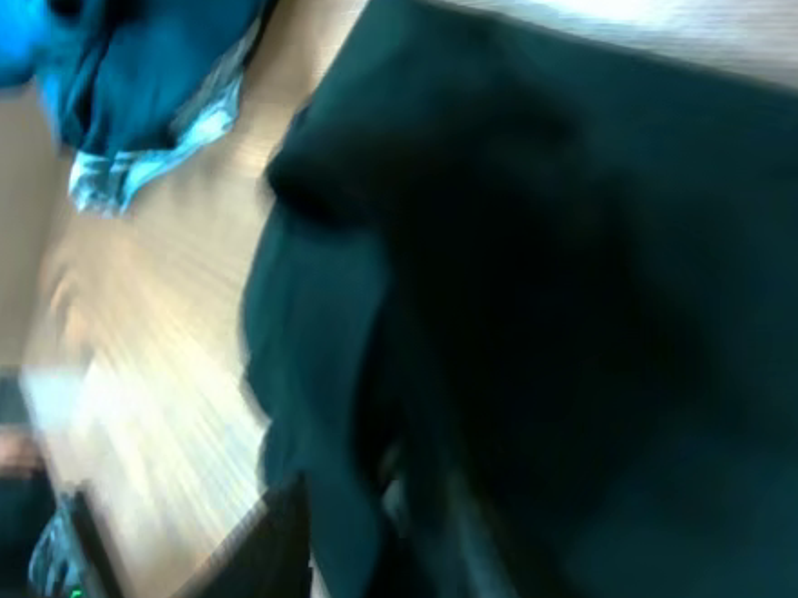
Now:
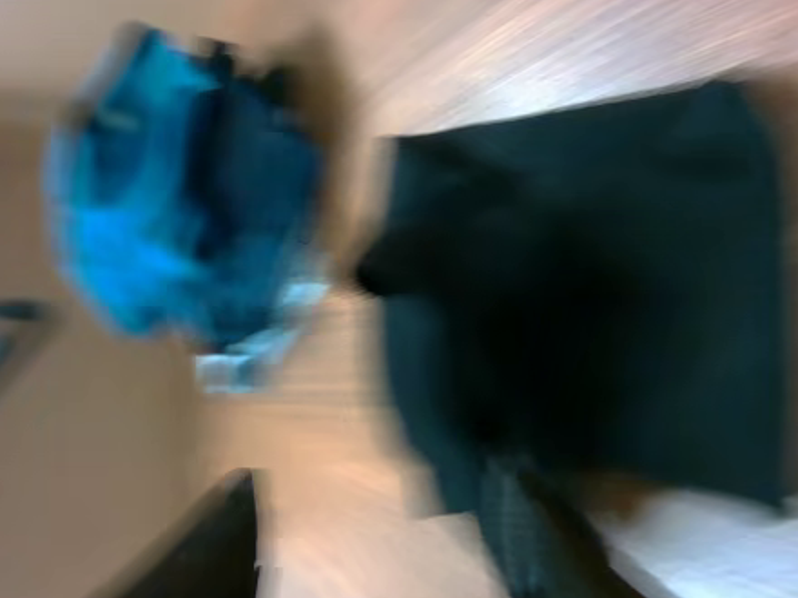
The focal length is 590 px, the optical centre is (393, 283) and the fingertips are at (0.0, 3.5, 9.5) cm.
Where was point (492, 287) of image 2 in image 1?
[472, 266]
